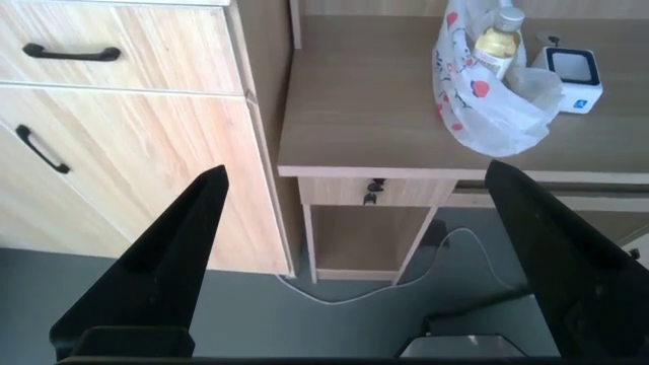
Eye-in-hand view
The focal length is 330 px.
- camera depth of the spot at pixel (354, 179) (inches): 23.5
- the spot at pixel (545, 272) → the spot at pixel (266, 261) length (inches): 37.8
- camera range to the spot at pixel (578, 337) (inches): 3.3
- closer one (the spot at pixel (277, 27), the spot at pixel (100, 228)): spot at pixel (277, 27)
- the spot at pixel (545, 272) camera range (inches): 3.8
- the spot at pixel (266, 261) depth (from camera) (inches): 39.6
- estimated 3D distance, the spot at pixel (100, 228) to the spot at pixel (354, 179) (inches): 29.7
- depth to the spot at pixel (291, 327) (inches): 42.3
